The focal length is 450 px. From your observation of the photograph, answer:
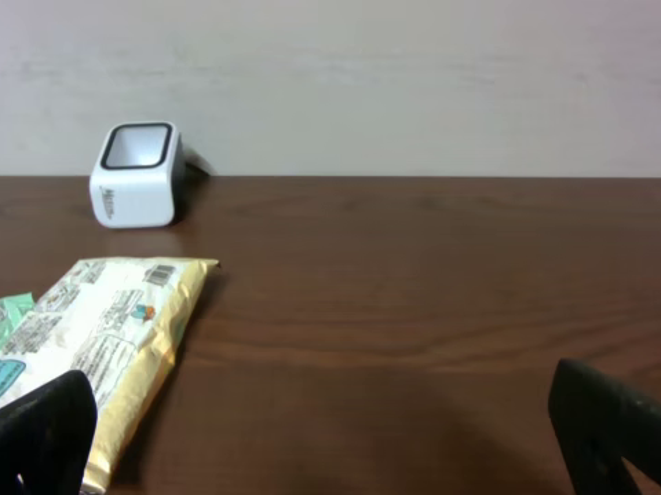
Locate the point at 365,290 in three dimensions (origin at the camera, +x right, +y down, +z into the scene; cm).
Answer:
(3.1, 3.8, 39.3)

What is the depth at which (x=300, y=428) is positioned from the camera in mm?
277

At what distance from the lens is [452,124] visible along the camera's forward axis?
1.840 ft

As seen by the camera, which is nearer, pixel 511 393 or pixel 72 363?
pixel 72 363

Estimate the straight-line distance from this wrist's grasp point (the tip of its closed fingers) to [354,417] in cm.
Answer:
20.3

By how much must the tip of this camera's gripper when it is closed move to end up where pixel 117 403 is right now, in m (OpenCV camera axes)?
(-0.119, 0.056, 0.157)

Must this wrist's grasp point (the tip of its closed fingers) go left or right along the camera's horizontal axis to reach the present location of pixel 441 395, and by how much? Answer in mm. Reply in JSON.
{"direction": "right", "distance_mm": 77}

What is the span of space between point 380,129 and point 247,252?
0.244m

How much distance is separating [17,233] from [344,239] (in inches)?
14.53

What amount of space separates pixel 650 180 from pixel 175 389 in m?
0.622

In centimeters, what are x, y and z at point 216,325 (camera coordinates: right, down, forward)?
(-9.2, 6.3, 35.7)

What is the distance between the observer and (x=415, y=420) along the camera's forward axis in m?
0.281

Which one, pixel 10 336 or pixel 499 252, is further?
pixel 499 252

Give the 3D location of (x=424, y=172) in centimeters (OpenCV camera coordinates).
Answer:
(12.5, -10.0, 59.9)

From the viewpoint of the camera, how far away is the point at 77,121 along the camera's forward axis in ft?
1.890

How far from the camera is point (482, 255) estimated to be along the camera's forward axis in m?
0.442

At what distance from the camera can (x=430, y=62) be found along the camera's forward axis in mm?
521

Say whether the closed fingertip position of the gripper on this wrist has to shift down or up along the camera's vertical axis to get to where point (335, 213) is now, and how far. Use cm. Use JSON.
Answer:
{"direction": "up", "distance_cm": 7.3}

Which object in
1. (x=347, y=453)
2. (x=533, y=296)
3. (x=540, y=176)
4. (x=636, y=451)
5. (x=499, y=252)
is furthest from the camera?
(x=540, y=176)

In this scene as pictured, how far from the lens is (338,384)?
1.004 feet

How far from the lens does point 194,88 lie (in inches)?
21.56

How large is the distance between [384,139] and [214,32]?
24.2cm

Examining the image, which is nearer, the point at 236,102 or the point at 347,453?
the point at 347,453

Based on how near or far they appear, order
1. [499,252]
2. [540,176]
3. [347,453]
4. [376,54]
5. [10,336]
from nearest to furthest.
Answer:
[347,453] → [10,336] → [499,252] → [376,54] → [540,176]

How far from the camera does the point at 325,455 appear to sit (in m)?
0.261

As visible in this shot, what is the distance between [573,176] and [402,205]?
9.66 inches

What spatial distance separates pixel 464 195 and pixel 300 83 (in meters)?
0.243
